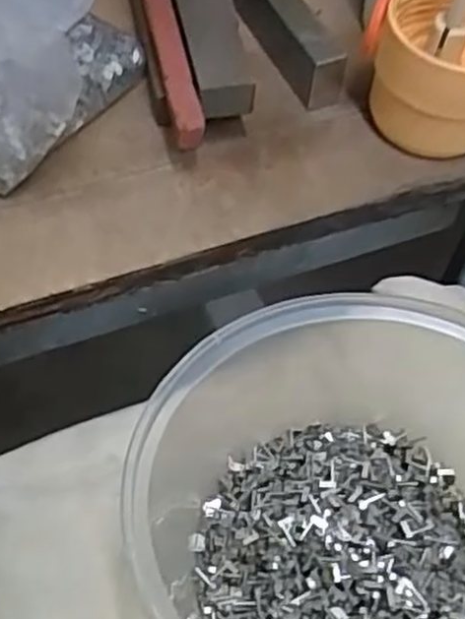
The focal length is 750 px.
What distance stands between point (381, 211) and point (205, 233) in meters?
0.081

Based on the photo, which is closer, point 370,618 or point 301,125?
point 370,618

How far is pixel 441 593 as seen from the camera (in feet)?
0.765

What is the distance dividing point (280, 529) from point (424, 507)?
0.163 feet

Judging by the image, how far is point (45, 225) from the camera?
0.319m

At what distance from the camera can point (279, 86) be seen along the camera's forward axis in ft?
1.226

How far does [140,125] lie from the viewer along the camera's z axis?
357 millimetres

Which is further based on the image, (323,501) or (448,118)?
(448,118)

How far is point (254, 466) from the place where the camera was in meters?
0.266

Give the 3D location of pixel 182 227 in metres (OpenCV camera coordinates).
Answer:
(-0.021, -0.033, 0.321)

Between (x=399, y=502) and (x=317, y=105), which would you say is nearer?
(x=399, y=502)

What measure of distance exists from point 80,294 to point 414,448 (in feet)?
0.469

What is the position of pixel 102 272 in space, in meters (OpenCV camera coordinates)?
(-0.052, -0.014, 0.302)

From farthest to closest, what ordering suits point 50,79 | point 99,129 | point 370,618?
point 99,129 > point 50,79 > point 370,618

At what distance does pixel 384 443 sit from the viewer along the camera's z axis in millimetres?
270

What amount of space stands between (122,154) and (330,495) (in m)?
0.184

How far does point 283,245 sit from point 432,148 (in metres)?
0.081

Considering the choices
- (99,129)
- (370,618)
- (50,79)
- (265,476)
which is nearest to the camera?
(370,618)

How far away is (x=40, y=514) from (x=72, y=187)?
0.144 m

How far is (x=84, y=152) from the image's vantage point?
0.347 metres

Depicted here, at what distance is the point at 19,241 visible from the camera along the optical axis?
1.022ft

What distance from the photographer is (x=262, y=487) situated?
260mm

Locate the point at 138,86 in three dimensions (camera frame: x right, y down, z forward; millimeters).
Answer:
(-45, -103, 370)
